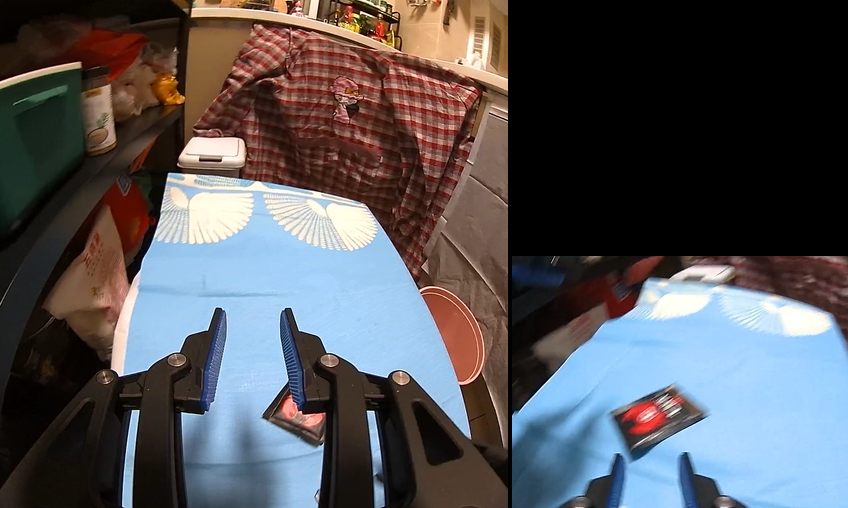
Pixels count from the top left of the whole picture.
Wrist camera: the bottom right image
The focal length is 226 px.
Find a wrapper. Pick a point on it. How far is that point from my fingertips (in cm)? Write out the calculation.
Where the fingertips would meet: at (652, 468), depth ~ 12.9 cm
Wrapper: at (658, 418), depth ~ 23.6 cm
Forward = object depth - fingertip depth = 23.6 - 12.9 = 10.7 cm
Right of the fingertips ~ 0.7 cm
Down from the fingertips ~ -2.4 cm
Distance = sqrt(forward**2 + right**2 + down**2) = sqrt(10.7**2 + 0.7**2 + (-2.4)**2) = 11.0 cm
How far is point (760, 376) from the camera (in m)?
0.265
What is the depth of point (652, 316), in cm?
47.1
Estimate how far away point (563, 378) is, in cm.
34.5
